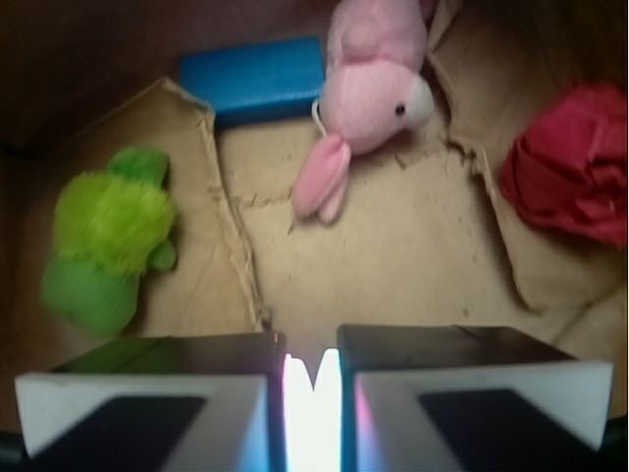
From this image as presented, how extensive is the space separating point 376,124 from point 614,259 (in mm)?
104

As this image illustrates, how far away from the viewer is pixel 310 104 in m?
0.13

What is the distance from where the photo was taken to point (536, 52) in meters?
0.12

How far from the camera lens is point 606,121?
82 mm

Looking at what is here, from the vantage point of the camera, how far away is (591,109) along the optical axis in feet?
0.28

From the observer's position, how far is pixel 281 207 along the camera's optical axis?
0.441 feet

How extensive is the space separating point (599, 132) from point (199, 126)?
137mm

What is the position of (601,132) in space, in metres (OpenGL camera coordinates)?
(0.086, 0.031, -0.083)

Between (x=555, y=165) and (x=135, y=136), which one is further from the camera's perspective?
(x=135, y=136)

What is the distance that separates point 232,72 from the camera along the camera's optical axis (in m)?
0.13

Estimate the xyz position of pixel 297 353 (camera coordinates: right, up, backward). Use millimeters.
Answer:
(-1, -44, -125)

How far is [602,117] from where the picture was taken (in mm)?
82

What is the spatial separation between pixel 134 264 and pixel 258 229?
49 mm

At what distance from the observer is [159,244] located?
0.12 meters

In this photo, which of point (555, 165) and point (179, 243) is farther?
point (179, 243)

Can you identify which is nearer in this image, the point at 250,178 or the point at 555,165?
the point at 555,165

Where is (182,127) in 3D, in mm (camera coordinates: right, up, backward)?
(-50, 48, -136)

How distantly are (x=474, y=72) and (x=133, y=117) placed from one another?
0.478 ft

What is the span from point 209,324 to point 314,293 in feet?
0.14

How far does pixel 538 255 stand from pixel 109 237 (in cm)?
15.3

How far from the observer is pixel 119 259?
111 millimetres
